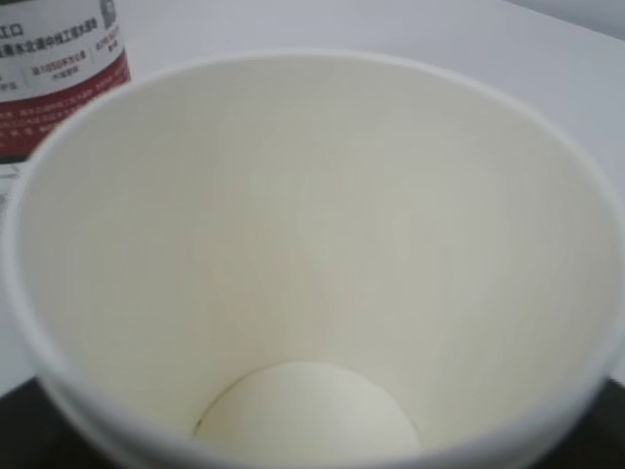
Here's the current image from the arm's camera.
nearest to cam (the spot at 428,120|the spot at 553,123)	the spot at 428,120
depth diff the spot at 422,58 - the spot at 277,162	7 inches
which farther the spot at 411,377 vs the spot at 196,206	the spot at 411,377
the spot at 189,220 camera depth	4 inches
